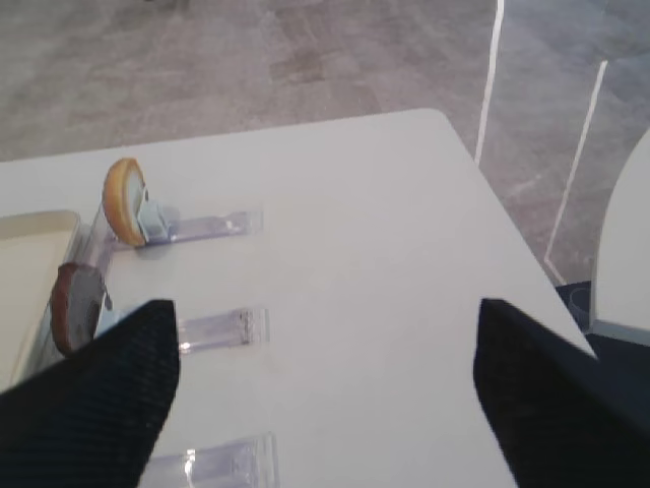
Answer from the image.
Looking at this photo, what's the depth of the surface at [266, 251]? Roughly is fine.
2 ft
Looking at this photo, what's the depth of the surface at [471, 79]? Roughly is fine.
9 ft
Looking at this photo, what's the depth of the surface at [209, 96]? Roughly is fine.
9 ft
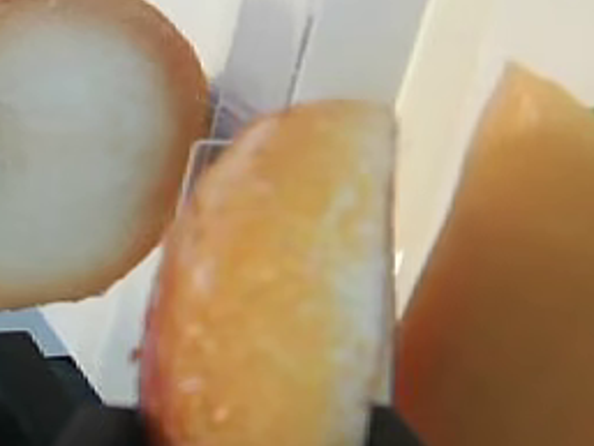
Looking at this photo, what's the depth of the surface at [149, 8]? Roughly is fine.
1 ft
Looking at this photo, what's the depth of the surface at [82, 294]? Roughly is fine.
1 ft
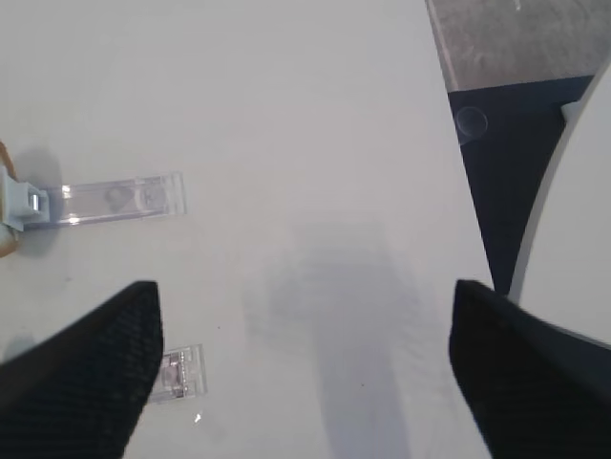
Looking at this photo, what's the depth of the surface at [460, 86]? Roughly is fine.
5 ft
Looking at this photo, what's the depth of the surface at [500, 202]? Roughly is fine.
4 ft
